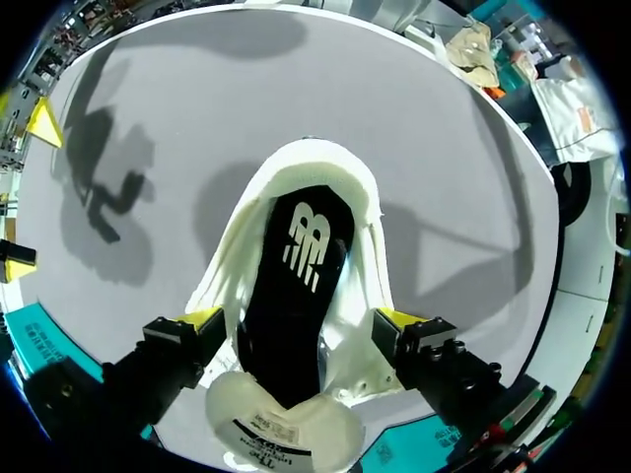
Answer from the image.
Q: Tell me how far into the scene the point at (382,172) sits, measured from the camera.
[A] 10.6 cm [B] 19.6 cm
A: B
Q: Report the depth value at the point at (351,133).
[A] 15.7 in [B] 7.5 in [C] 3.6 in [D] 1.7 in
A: B
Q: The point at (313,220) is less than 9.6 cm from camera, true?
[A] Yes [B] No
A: B
